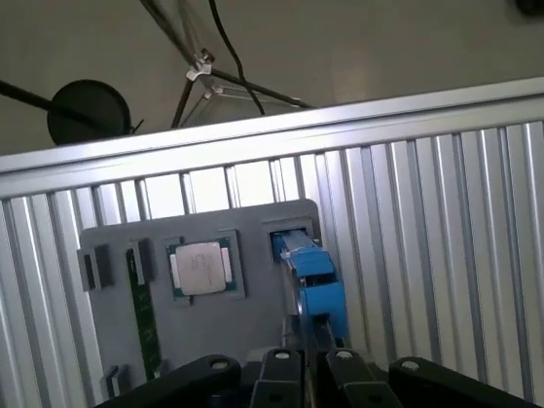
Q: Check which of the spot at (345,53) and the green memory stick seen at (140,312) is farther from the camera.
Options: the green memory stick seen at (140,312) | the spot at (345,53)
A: the spot at (345,53)
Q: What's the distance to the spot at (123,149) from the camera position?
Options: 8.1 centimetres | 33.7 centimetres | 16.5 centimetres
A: 33.7 centimetres
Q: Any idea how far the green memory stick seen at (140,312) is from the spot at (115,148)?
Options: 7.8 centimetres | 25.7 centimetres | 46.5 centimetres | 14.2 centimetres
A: 14.2 centimetres
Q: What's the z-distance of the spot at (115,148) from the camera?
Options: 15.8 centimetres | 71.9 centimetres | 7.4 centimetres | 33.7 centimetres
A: 33.7 centimetres
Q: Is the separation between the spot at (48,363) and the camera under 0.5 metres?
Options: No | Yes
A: Yes
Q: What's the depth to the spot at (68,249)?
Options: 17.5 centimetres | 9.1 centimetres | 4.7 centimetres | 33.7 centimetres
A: 33.7 centimetres
